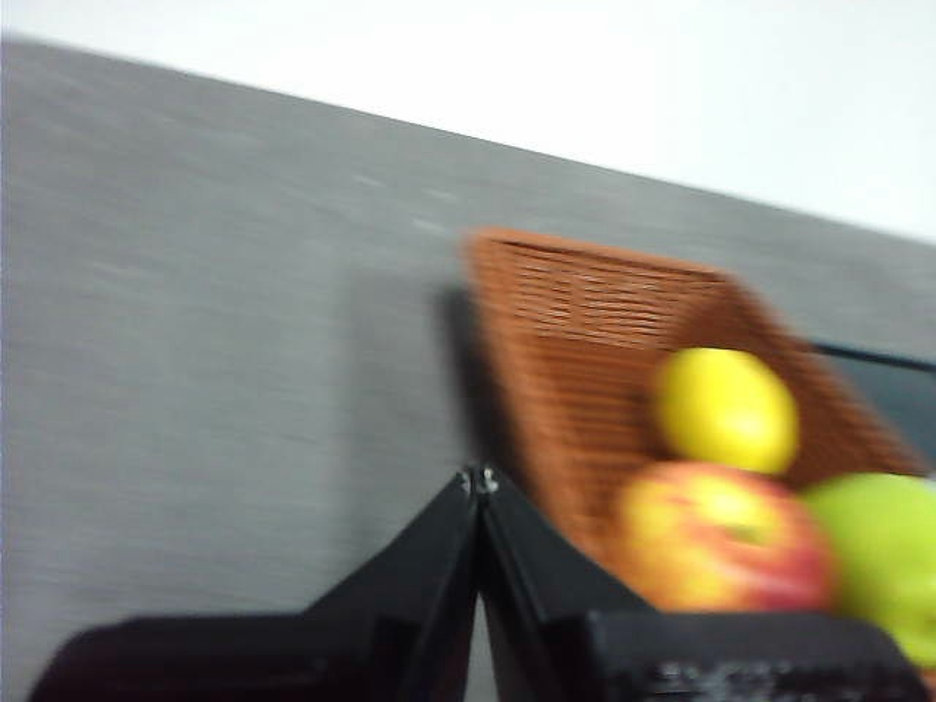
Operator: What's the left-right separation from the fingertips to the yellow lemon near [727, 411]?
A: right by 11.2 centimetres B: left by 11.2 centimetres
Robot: A
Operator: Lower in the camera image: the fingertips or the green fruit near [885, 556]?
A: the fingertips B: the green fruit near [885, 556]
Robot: B
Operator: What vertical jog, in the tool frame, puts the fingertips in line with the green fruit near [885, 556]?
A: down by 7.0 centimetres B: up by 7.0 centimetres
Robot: A
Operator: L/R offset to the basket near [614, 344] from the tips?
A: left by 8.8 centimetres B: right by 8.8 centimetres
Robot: B
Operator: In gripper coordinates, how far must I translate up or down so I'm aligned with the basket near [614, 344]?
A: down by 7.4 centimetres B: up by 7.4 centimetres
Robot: A
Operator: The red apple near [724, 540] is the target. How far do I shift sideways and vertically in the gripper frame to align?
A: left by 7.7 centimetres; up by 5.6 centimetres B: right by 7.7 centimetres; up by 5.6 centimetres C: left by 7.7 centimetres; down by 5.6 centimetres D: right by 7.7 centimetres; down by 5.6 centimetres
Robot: D
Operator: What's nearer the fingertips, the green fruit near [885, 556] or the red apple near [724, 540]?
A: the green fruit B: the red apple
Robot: B
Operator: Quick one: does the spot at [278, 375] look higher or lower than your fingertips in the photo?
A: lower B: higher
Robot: B
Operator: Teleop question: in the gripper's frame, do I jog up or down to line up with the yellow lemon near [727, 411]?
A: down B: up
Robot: A
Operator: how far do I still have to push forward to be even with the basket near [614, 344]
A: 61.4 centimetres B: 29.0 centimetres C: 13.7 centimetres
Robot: B
